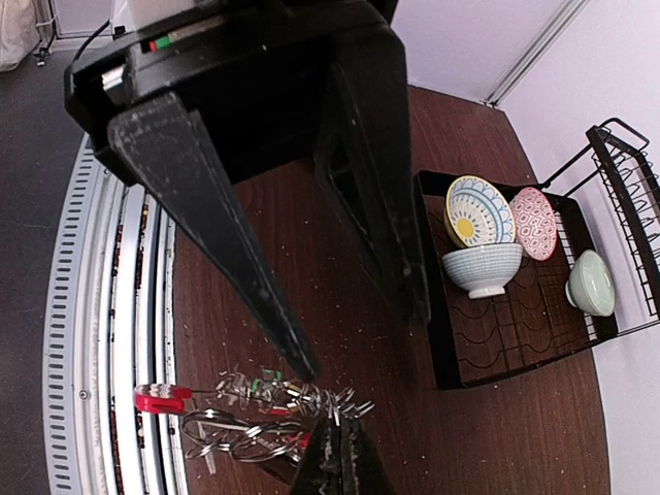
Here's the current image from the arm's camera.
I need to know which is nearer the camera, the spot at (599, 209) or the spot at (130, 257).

spot at (130, 257)

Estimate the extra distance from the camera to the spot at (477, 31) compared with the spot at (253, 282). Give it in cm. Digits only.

53.6

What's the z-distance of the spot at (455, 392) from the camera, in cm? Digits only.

41.2

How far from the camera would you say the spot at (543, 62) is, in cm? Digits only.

63.2

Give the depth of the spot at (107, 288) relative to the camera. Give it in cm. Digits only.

33.1

